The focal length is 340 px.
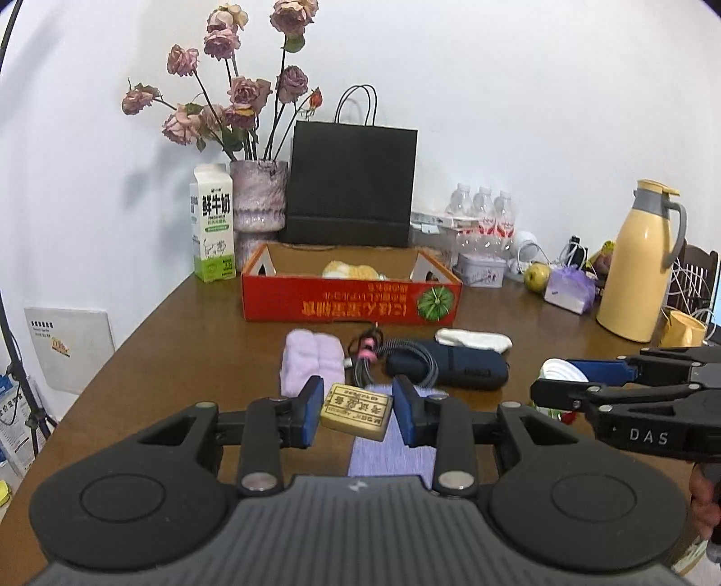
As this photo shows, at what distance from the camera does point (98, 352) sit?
0.815 meters

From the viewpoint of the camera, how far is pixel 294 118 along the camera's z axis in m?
0.673

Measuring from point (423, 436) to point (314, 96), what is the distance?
55.6cm

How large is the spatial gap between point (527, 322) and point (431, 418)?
0.538 m

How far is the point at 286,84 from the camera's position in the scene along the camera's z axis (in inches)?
19.64

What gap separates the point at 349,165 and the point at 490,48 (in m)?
0.537

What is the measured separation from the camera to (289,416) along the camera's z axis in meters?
0.100

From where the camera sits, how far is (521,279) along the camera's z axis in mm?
805

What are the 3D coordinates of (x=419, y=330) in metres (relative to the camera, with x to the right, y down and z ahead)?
(0.090, 0.045, 0.495)

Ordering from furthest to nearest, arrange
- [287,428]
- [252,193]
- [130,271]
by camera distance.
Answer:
[130,271] → [252,193] → [287,428]

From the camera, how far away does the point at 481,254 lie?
30.33 inches

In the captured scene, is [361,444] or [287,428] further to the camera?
[361,444]

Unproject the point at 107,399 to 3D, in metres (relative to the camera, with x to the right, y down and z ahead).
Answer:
(-0.266, 0.105, 0.272)

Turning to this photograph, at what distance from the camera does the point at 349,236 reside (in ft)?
2.255

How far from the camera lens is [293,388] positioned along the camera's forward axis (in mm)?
286

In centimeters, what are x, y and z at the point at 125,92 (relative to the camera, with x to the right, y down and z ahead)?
(-60.1, -53.5, 58.2)

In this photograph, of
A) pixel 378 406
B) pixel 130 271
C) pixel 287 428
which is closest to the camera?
pixel 287 428

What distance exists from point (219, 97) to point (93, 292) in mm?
650

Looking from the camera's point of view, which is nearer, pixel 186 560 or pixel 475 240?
pixel 186 560

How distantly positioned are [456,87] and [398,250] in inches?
17.88

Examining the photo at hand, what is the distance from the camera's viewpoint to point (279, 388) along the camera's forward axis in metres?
0.339

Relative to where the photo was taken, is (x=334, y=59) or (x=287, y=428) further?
(x=334, y=59)

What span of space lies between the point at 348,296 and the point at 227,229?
313 mm
